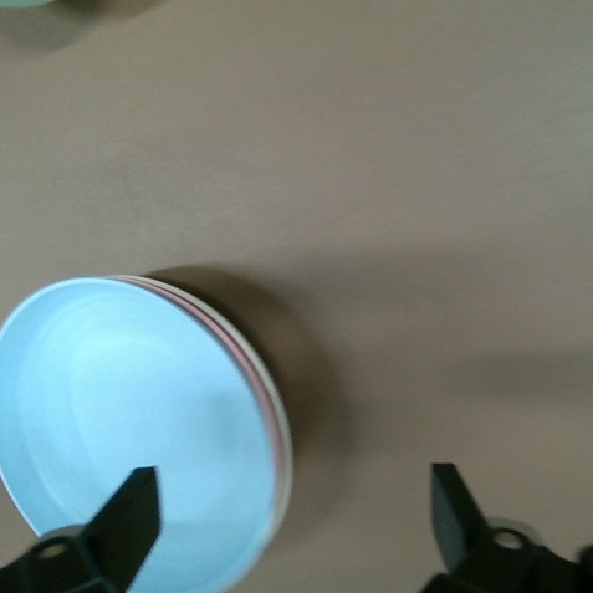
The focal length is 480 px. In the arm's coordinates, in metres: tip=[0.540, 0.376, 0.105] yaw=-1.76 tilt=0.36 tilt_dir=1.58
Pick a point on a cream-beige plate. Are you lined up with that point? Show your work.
Cream-beige plate: at (285, 429)
Spot straight below the gripper: (373, 375)
Gap right in the image ≈ -0.044 m
Gap up in the image ≈ -0.028 m
Image right, in the arm's axes = (cos(yaw), sin(yaw)) = (cos(-1.76), sin(-1.76)) = (-0.188, -0.982)
Image up, in the arm's axes = (-sin(yaw), cos(yaw)) = (0.982, -0.188)
Move = gap right × image right + gap up × image up = -0.044 × (-0.188, -0.982) + (-0.028) × (0.982, -0.188) = (-0.019, 0.048) m
New position = tip + move = (0.540, 0.376) + (-0.019, 0.048) = (0.521, 0.424) m
Distance to move = √((-0.019)² + 0.048²) = 0.052 m
Lined up (within 0.02 m)? 0.052 ≥ 0.02, so no
